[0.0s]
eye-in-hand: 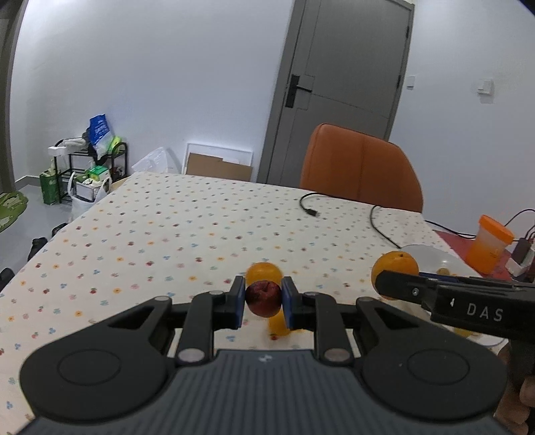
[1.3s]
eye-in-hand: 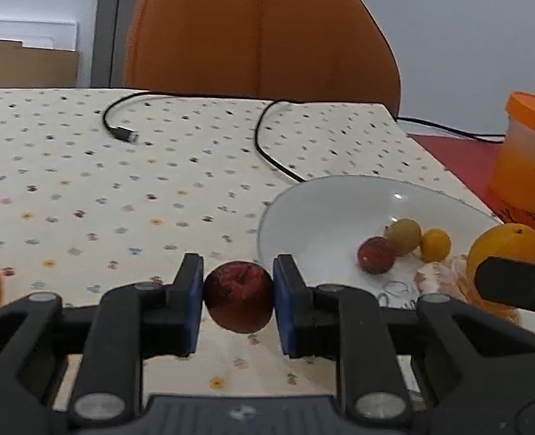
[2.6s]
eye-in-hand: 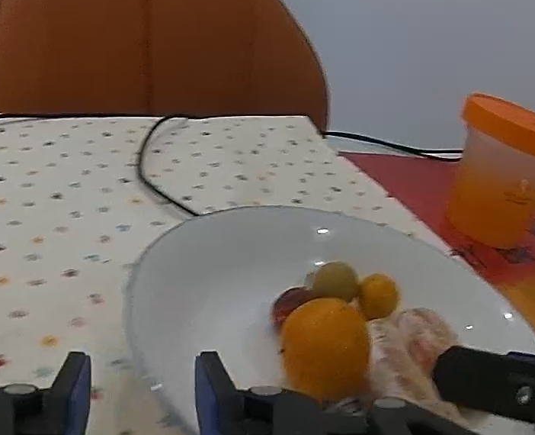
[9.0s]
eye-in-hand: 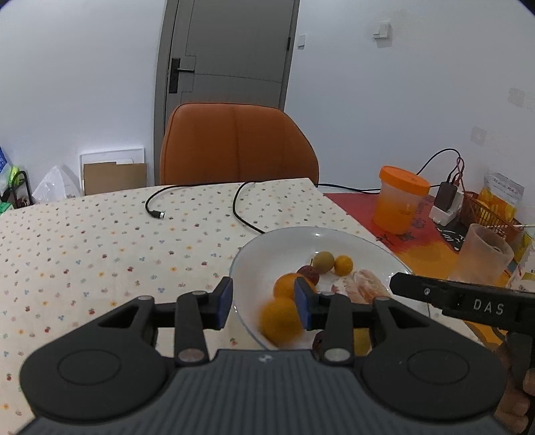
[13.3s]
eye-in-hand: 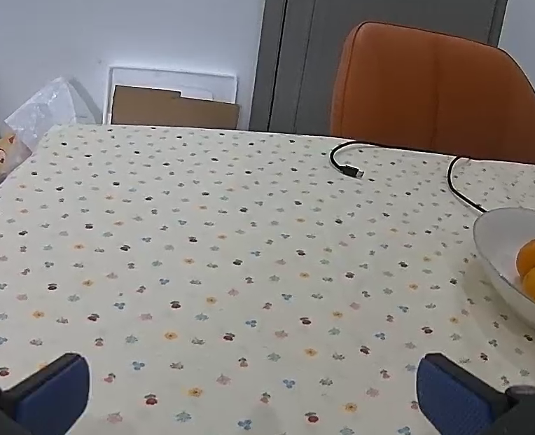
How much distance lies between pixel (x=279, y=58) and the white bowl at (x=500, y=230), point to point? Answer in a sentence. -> The estimated distance from the white bowl at (x=500, y=230) to pixel (x=279, y=58) is 1.48 metres.
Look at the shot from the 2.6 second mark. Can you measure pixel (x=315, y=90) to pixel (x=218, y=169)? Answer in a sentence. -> The distance separating pixel (x=315, y=90) and pixel (x=218, y=169) is roughly 0.37 metres.
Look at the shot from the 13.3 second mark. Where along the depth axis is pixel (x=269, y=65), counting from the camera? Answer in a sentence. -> Pixel (x=269, y=65) sits 1.82 metres from the camera.
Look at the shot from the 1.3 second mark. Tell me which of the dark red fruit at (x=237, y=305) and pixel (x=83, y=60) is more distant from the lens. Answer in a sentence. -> Of the dark red fruit at (x=237, y=305) and pixel (x=83, y=60), the one with the larger depth is pixel (x=83, y=60).
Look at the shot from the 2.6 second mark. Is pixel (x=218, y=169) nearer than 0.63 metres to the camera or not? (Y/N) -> Y.
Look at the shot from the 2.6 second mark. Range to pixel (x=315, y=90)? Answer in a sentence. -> Pixel (x=315, y=90) sits 0.76 metres from the camera.
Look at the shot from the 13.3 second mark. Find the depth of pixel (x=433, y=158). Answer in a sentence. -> Measured from the camera, pixel (x=433, y=158) is 0.70 metres away.
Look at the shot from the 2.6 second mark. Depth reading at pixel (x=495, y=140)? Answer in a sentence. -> The camera is separated from pixel (x=495, y=140) by 0.43 metres.
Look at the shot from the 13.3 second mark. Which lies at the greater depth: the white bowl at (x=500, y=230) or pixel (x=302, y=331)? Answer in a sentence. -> Of the white bowl at (x=500, y=230) and pixel (x=302, y=331), the one with the larger depth is the white bowl at (x=500, y=230).
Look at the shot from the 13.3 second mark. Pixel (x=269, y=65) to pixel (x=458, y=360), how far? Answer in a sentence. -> The segment joining pixel (x=269, y=65) and pixel (x=458, y=360) has a length of 1.62 metres.
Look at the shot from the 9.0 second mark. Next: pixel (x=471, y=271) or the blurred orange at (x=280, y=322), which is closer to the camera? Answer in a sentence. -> Of the blurred orange at (x=280, y=322) and pixel (x=471, y=271), the one nearer the lens is the blurred orange at (x=280, y=322).
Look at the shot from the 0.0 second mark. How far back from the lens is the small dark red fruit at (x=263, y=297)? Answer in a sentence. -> The small dark red fruit at (x=263, y=297) sits 0.13 metres from the camera.
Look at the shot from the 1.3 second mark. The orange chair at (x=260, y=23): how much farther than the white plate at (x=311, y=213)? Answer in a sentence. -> Along the optical axis, the orange chair at (x=260, y=23) is offset behind the white plate at (x=311, y=213) by 0.38 metres.
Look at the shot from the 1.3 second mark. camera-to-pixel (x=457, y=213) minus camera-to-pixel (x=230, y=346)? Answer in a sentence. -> Measured from the camera, pixel (x=457, y=213) sits behind pixel (x=230, y=346) by 0.11 metres.
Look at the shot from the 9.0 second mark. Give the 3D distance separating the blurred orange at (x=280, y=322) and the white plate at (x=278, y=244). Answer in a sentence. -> The distance from the blurred orange at (x=280, y=322) to the white plate at (x=278, y=244) is 0.11 metres.
